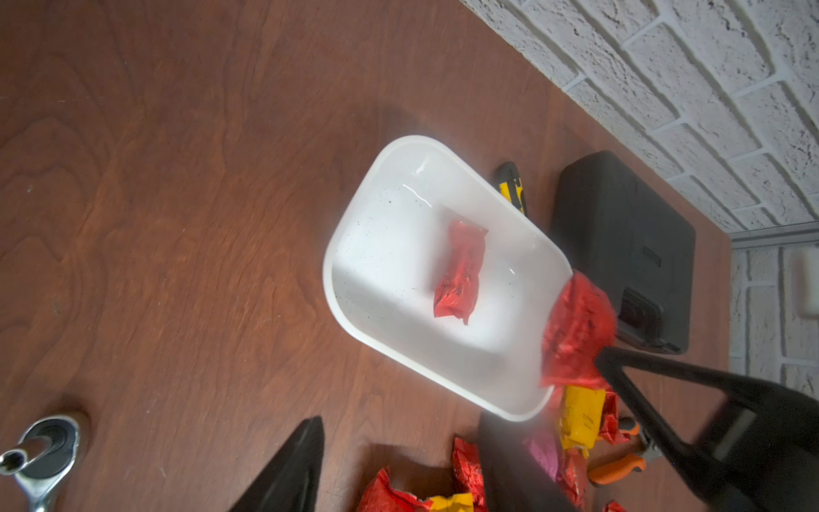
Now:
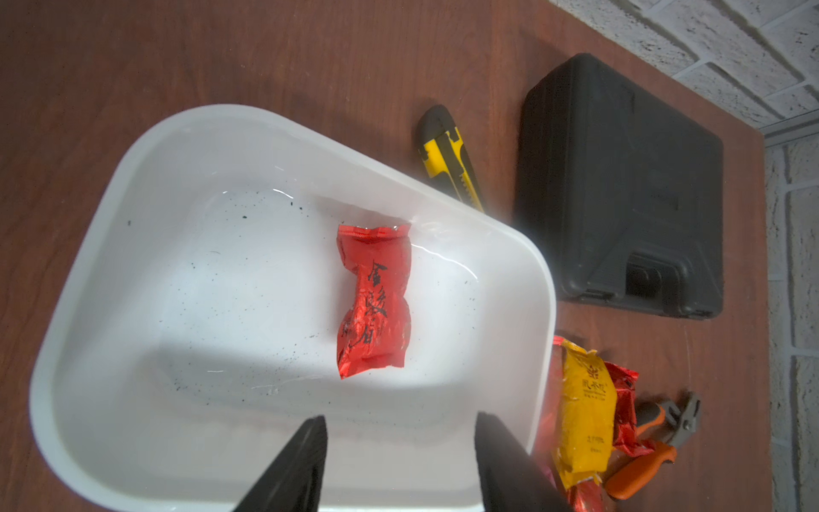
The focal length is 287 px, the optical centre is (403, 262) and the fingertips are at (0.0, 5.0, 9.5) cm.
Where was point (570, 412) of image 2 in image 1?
[572, 393]
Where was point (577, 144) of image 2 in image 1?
[599, 206]
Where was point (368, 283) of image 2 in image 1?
[467, 256]
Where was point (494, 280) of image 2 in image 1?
[532, 286]
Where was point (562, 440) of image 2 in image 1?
[565, 412]
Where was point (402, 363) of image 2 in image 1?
[466, 322]
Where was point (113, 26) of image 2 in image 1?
[344, 77]
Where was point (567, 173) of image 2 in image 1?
[590, 223]
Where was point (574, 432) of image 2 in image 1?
[574, 408]
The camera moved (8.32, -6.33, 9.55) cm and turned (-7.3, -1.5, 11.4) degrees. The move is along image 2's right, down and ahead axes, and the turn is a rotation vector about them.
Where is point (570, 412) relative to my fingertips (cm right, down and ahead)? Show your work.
Match in image 1: (572, 393)
Lens distortion: small
With the camera's turn undone = (572, 393) rotated by (7.3, 1.5, -11.4) degrees = (594, 318)
Disparity in y = 318 - 412 = -94 px
Pixels from centre = 318 - 262 = 56 px
Depth = (focal length * move down - pixels from centre * move ahead) / disparity = (287 * (-6.33) - 56 * 9.55) / (-94) = (-1816.71 - 534.8) / (-94) = -2351.51 / (-94) = 25.0 cm
Right of the camera: about 14.5 cm
Down from the camera: about 12.3 cm
Offset = (right, down, depth) - fingertips = (14.5, 12.3, 25.0) - (0.0, 5.0, 9.5) = (14.5, 7.3, 15.5) cm
If I closed now, would that point be between the fingertips? no
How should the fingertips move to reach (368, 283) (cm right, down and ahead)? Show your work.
Match in image 1: (467, 256)
Lens distortion: small
With the camera's turn undone = (467, 256) rotated by (7.3, 1.5, -11.4) degrees = (470, 206)
Disparity in x = 470 - 368 = 102 px
Pixels from centre = 470 - 403 = 67 px
Depth = (focal length * move right - pixels from centre * move ahead) / disparity = (287 * 8.32 - 67 * 9.55) / 102 = (2387.84 - 639.85) / 102 = 1747.99 / 102 = 17.1 cm
Right of the camera = (x - centre x) * depth / focal length = (368 - 403) * 17.1 / 287 = -2.1 cm
Down from the camera = (y - centre y) * depth / focal length = (283 - 262) * 17.1 / 287 = 1.3 cm
Offset = (right, down, depth) - fingertips = (-2.1, 1.3, 17.1) - (0.0, 5.0, 9.5) = (-2.1, -3.7, 7.6) cm
If I closed now, would that point be between the fingertips? no
